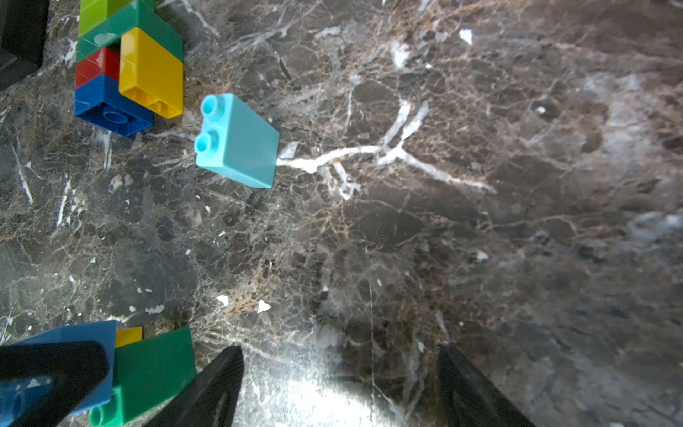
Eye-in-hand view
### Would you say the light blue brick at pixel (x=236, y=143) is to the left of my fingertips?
yes

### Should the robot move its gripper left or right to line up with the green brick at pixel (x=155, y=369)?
left

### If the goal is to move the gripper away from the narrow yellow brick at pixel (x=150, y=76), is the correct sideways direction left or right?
right

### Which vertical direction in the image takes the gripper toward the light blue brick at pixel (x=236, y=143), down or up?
up

